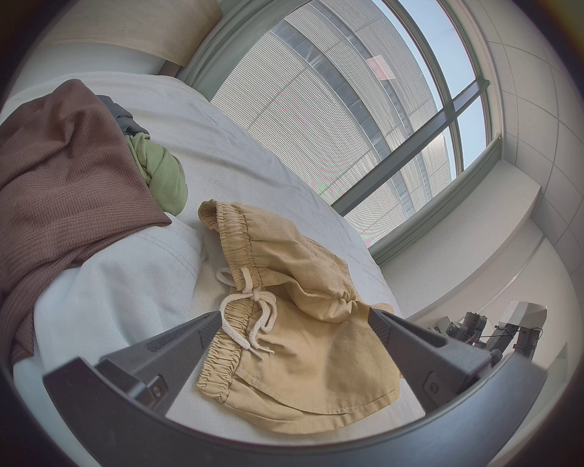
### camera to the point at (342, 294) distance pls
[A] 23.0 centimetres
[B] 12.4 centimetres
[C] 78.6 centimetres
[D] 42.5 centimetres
[A] 23.0 centimetres

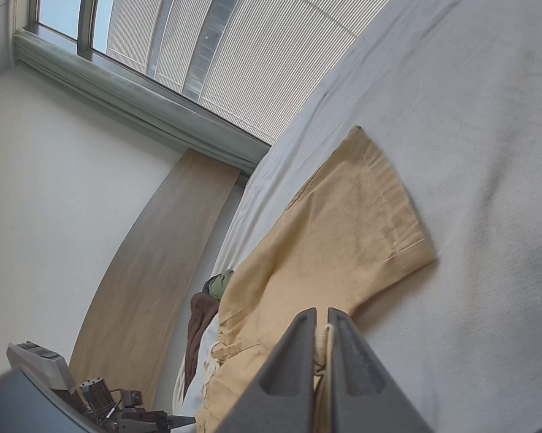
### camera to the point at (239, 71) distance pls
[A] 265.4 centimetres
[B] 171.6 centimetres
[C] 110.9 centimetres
[C] 110.9 centimetres

